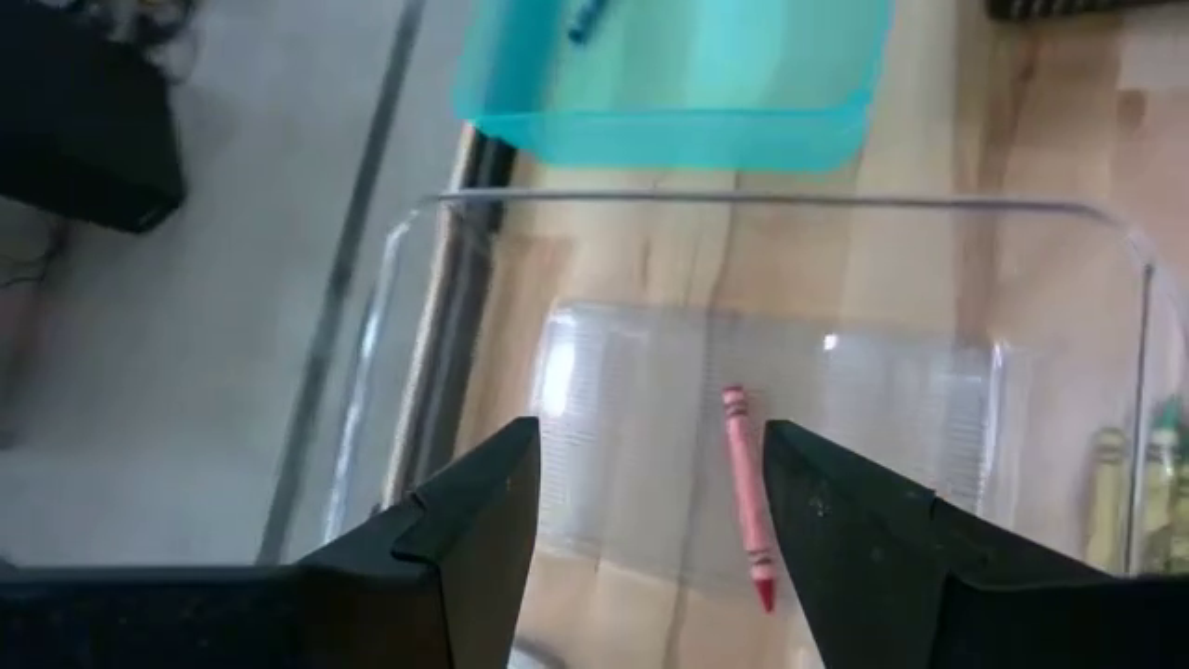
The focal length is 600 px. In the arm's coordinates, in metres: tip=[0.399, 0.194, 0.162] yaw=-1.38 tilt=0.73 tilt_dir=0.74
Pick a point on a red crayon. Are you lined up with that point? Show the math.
Red crayon: pixel (745, 467)
Going straight down, the gripper lands at: (792, 474)
Error right in the picture ≈ -0.019 m
Error up in the picture ≈ 0.004 m
Picture right, in the arm's axes = (cos(yaw), sin(yaw)) = (cos(-1.38), sin(-1.38)) = (0.190, -0.982)
Picture up, in the arm's axes = (-sin(yaw), cos(yaw)) = (0.982, 0.190)
Move = error right * picture right + error up * picture up = -0.019 * (0.190, -0.982) + 0.004 * (0.982, 0.190) = (0.000, 0.019) m
Target = tip + move = (0.399, 0.194) + (0.000, 0.019) = (0.399, 0.213) m
Distance to move = sqrt(0.000^2 + 0.019^2) = 0.019 m
Lined up (within 0.02 m)? 0.019 < 0.02, so yes
